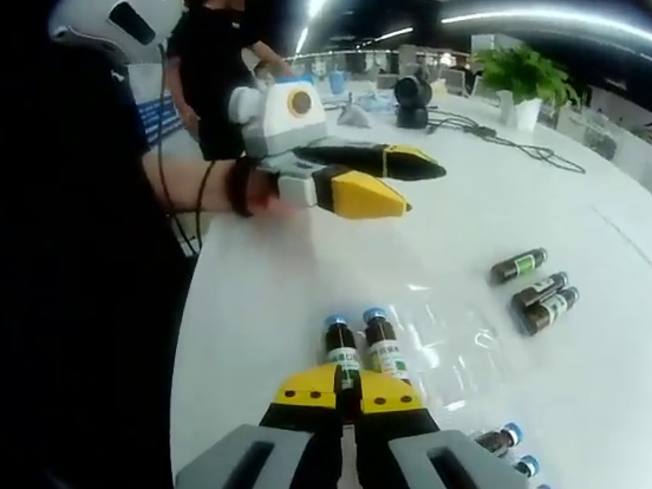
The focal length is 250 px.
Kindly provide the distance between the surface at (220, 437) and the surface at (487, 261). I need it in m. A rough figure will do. 0.25 m
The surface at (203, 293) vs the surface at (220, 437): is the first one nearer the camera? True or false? false
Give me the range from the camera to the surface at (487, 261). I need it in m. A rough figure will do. 0.19 m
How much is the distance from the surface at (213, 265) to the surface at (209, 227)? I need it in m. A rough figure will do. 0.08 m
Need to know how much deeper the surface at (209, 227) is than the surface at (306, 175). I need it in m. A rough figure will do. 0.14 m
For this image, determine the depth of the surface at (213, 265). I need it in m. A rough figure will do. 0.24 m
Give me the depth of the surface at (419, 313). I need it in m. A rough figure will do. 0.16 m
